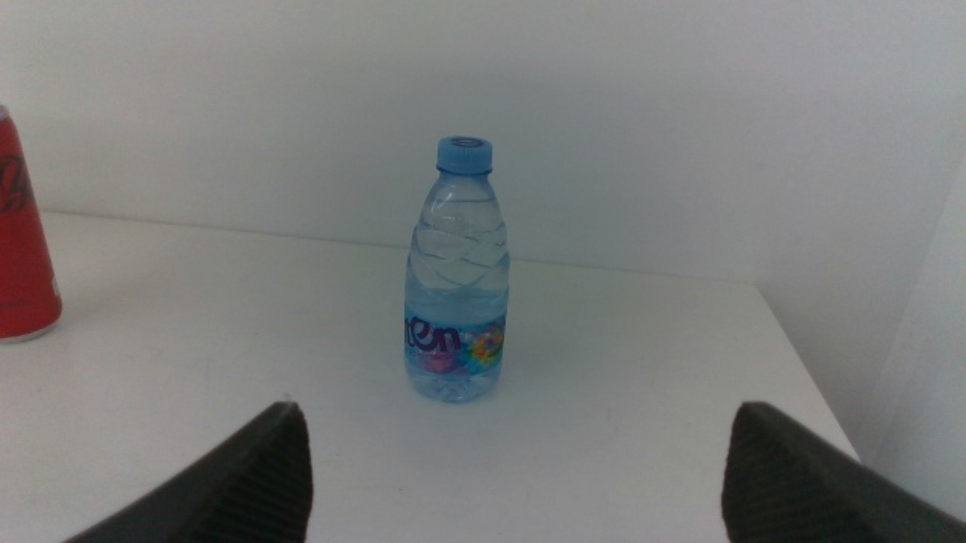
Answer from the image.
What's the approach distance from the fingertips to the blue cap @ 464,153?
About 11.0 in along the axis.
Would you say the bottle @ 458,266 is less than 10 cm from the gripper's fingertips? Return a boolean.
False
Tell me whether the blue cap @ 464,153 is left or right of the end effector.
Left, no doubt.
